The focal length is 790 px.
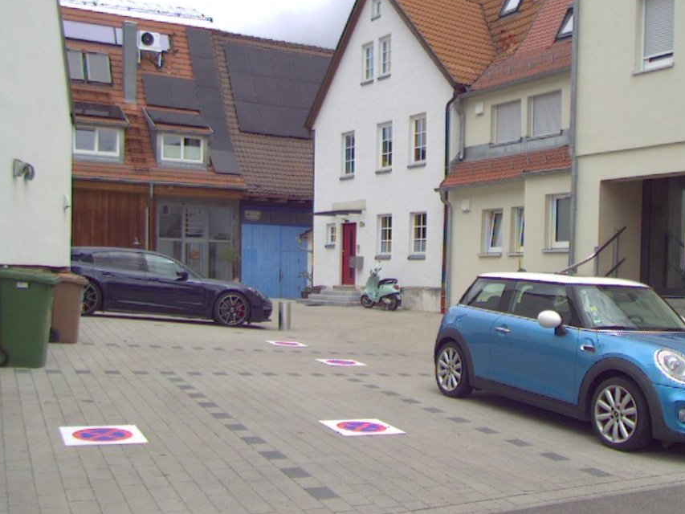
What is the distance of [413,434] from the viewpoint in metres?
6.52

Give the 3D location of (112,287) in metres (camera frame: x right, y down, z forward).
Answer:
(-4.56, 0.60, 15.70)

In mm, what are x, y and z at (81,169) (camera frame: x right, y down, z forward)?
(-9625, -3067, 29539)

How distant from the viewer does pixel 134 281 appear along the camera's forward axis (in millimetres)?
15847

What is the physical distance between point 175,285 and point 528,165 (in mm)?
7655

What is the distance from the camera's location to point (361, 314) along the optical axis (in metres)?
19.6

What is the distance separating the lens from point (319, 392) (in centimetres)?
823

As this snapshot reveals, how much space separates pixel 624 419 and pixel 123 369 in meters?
5.30

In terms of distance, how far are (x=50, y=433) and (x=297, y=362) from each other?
478 cm

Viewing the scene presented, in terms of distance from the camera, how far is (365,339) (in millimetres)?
14601

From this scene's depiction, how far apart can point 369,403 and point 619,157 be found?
27.0 ft

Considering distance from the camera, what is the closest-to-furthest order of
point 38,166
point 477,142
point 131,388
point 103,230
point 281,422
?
point 281,422 → point 131,388 → point 38,166 → point 477,142 → point 103,230

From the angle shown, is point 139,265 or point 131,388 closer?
point 131,388

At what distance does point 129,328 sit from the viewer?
1271 cm

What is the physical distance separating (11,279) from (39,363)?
929mm

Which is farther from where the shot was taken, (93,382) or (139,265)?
(139,265)

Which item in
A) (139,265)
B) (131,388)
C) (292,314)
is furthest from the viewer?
(292,314)

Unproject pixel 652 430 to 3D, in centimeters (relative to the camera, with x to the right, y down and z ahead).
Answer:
(251, 134, 630)

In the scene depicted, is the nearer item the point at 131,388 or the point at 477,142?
the point at 131,388

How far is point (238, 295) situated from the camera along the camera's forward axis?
53.8 feet

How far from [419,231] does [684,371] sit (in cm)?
1657

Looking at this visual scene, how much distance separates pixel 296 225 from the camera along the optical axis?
34.5 m

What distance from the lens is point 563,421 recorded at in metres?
7.39
